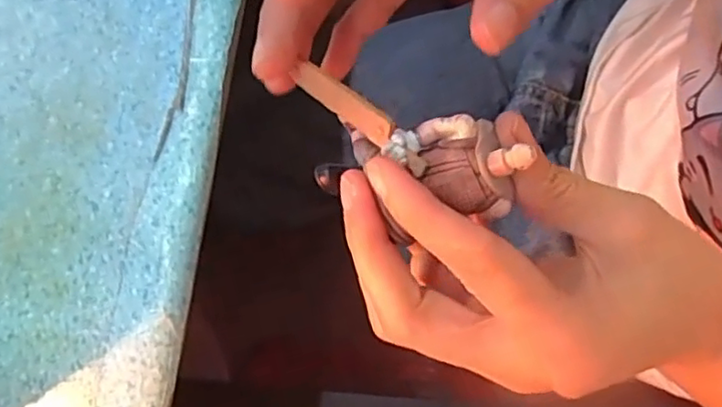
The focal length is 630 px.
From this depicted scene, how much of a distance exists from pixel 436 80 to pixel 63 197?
0.276 m

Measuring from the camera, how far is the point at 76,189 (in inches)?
10.16

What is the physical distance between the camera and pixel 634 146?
0.398 meters

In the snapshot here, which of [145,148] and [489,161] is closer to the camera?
[489,161]

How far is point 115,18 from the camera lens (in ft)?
0.891

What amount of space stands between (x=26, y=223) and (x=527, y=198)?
198 mm

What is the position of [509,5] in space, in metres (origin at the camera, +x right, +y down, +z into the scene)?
(0.040, -0.053, 0.171)

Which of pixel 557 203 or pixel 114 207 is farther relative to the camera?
pixel 114 207

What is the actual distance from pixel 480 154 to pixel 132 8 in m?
0.181

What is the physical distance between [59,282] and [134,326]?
0.120 ft

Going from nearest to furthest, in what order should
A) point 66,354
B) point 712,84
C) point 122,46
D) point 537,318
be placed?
point 537,318
point 66,354
point 122,46
point 712,84

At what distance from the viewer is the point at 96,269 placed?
0.827ft

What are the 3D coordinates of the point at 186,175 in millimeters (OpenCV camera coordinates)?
(-73, -12, 260)

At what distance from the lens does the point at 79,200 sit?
0.257m

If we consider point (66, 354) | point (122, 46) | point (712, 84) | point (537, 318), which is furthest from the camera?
point (712, 84)

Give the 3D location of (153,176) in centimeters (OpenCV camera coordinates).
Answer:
(-8.6, -1.2, 26.0)

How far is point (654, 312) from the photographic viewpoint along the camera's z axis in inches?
7.35

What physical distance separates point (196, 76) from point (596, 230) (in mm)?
173

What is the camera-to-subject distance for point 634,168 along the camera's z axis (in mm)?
394

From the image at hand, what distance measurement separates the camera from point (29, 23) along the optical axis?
271 millimetres

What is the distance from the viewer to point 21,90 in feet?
0.872

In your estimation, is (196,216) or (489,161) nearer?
(489,161)
